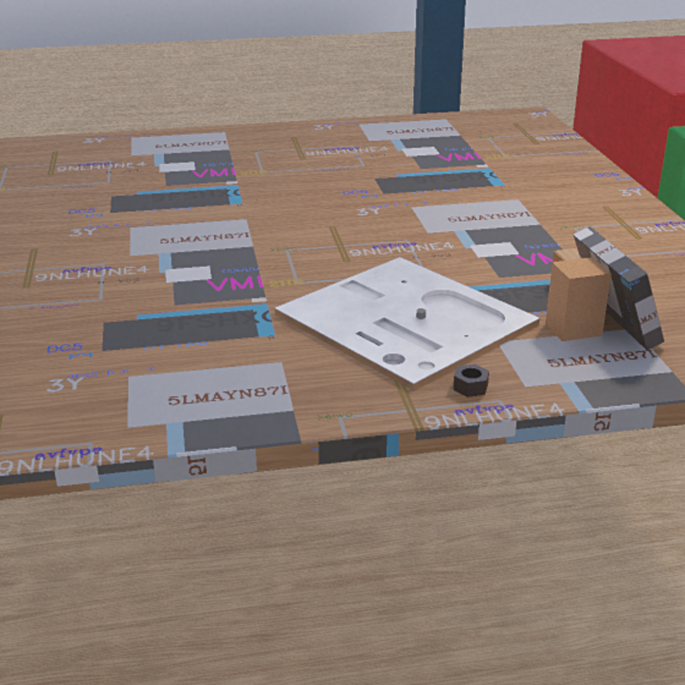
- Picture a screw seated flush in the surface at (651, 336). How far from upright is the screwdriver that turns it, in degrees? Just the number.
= 89
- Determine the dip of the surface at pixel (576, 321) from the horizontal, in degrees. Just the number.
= 90
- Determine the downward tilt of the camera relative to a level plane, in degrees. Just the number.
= 30
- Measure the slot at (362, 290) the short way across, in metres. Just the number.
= 0.02
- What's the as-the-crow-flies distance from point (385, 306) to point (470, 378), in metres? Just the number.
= 0.18
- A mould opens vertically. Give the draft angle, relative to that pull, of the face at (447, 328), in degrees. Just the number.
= 90
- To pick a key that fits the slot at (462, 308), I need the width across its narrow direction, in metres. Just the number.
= 0.05
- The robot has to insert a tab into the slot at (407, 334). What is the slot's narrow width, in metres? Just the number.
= 0.02
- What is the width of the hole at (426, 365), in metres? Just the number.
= 0.02
